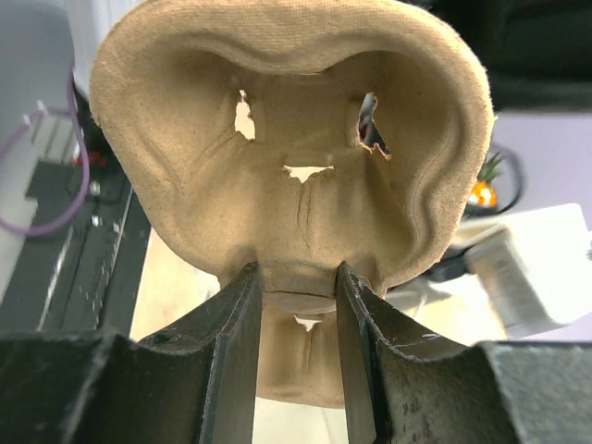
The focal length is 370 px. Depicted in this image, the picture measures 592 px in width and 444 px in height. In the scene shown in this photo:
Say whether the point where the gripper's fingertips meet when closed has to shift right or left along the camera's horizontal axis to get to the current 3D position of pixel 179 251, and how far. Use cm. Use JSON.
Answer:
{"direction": "left", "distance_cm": 4.5}

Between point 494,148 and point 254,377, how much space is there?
907mm

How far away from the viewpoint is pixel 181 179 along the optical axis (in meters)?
0.118

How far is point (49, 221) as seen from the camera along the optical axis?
0.494 m

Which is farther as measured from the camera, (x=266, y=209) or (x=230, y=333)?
(x=266, y=209)

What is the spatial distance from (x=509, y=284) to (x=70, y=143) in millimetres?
609

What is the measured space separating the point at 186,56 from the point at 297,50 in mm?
33

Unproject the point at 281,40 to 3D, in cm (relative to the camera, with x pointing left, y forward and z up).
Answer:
(0.5, 8.0, 4.1)

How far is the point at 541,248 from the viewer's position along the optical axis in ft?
0.481

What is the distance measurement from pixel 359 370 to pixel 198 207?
0.081 m

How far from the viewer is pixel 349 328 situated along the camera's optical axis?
0.108 m

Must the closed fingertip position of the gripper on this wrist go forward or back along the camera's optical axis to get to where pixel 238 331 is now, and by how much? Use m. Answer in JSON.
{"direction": "back", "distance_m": 0.062}

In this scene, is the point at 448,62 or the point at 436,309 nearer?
the point at 448,62

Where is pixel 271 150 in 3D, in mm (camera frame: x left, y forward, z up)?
(13, 146, 31)

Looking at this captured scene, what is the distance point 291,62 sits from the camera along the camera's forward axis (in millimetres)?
84

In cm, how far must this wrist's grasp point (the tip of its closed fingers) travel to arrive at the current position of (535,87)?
13.1

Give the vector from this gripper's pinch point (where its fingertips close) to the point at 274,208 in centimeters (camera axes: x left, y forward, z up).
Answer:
(1.1, 0.0, 2.6)

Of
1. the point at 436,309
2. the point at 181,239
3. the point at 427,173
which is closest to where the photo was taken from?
the point at 427,173

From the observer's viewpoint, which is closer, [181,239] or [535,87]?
[181,239]

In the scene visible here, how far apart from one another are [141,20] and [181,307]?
492mm

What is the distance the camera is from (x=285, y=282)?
0.492 ft

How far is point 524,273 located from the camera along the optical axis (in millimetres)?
149

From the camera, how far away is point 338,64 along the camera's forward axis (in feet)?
0.390

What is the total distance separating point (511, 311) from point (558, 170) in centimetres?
70.1

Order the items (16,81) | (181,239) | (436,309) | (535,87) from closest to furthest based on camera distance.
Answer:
(181,239)
(535,87)
(16,81)
(436,309)

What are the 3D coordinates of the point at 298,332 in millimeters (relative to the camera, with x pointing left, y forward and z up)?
(3, 196, -56)

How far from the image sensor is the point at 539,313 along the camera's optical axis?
146mm
